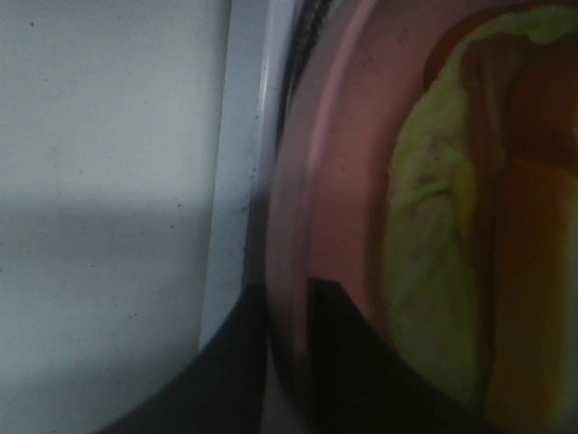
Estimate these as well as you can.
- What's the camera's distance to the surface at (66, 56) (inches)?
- Approximately 5.8 in.
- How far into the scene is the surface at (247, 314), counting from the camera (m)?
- About 0.097 m.
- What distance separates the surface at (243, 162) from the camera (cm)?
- Looks like 13.5 cm.
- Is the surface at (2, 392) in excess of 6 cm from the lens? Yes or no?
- yes
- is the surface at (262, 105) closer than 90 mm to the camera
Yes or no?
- no
